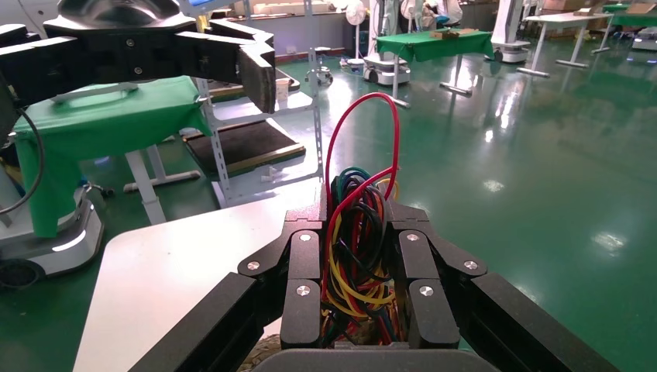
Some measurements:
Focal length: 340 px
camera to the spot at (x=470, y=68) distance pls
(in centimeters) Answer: ~511.5 centimeters
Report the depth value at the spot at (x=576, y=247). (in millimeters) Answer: ~1699 millimeters
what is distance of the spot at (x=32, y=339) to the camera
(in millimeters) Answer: ~1359 millimeters
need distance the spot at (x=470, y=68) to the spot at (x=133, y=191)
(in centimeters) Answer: ~483.8 centimeters
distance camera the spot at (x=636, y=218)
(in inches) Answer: ~74.2 inches
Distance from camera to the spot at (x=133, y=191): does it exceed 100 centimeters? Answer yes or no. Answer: Yes
